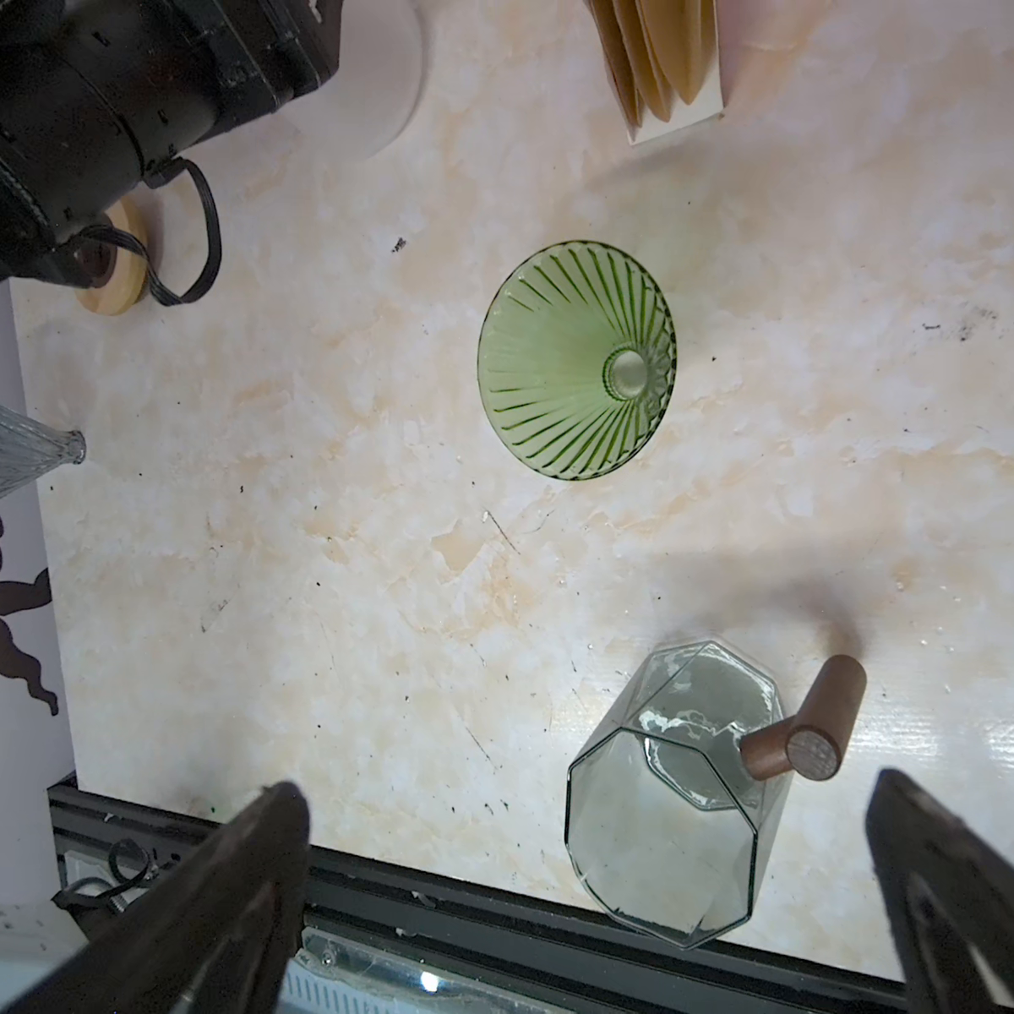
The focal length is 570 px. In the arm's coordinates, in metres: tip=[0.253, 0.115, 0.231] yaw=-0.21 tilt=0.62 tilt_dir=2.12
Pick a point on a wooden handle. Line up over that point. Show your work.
Wooden handle: pixel (803, 744)
Where the gripper would land: (770, 571)
Error right in the image ≈ 0.024 m
Error up in the image ≈ -0.043 m
Image right, in the arm's axes = (cos(yaw), sin(yaw)) = (cos(-0.21), sin(-0.21)) = (0.978, -0.208)
Image up, in the arm's axes = (-sin(yaw), cos(yaw)) = (0.208, 0.978)
Move = error right × image right + error up × image up = 0.024 × (0.978, -0.208) + (-0.043) × (0.208, 0.978) = (0.015, -0.047) m
Goal = tip + move = (0.253, 0.115) + (0.015, -0.047) = (0.268, 0.068) m
Length of the move = √(0.015² + (-0.047)²) = 0.049 m
Lined up before the move (within 0.02 m)? 0.049 ≥ 0.02, so no
